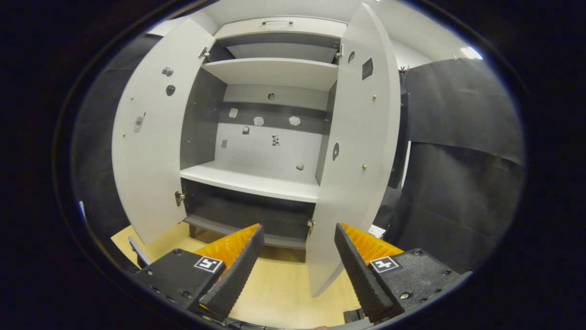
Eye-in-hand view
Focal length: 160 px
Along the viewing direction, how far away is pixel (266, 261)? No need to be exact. Roughly 43 cm from the viewpoint.
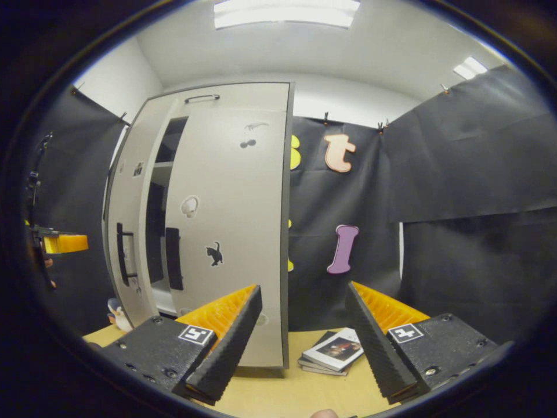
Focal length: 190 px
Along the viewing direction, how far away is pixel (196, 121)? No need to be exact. Roughly 41 cm from the viewpoint.
